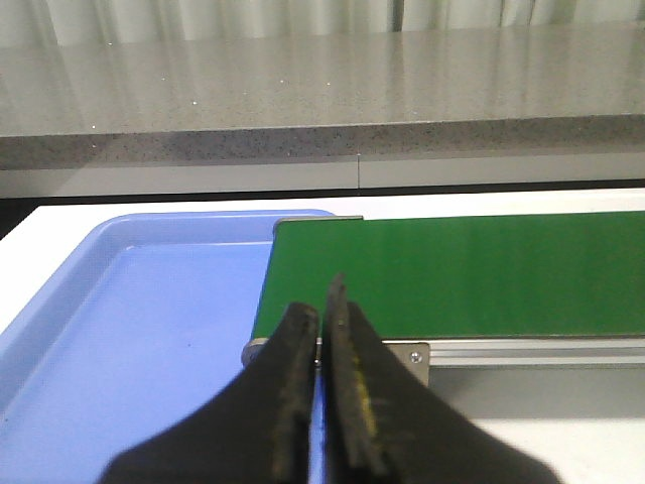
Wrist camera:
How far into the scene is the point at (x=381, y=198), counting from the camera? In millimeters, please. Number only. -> 616
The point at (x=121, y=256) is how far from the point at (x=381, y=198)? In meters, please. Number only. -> 0.308
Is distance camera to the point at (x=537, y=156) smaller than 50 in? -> yep
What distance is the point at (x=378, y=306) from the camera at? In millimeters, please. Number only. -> 332
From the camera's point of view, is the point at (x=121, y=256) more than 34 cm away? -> yep
